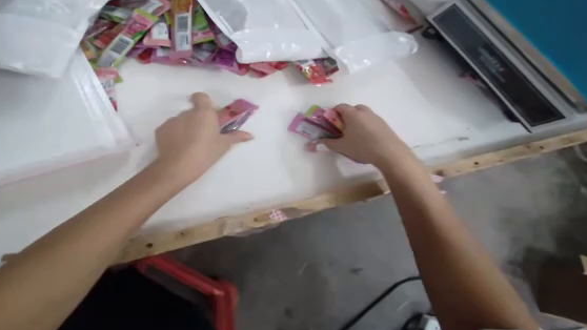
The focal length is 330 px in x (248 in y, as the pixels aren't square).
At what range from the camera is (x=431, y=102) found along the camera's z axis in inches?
20.45

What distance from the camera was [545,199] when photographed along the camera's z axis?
1.437m

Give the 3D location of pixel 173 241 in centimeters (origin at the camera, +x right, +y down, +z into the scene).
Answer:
(-11.8, 9.9, 33.1)

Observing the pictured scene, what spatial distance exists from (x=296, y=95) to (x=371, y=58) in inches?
5.66

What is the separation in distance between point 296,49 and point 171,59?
159 mm

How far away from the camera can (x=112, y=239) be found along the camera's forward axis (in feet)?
0.811

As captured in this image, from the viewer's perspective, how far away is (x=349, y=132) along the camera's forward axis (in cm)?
40.1

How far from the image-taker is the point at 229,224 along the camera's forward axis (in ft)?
1.155

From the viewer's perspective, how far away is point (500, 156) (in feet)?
1.621

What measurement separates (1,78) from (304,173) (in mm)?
377

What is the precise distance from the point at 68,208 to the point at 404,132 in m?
0.439

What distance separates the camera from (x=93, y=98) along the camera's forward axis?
33.9 cm

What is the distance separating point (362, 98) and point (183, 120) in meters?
0.270

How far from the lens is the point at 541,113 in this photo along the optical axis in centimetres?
48.6

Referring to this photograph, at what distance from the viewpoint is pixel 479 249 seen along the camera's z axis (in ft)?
1.142

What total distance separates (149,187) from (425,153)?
1.242ft

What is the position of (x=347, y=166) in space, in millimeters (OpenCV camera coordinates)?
(68, 1, 446)

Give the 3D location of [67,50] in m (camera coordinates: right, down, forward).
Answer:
(-0.229, -0.153, 0.291)
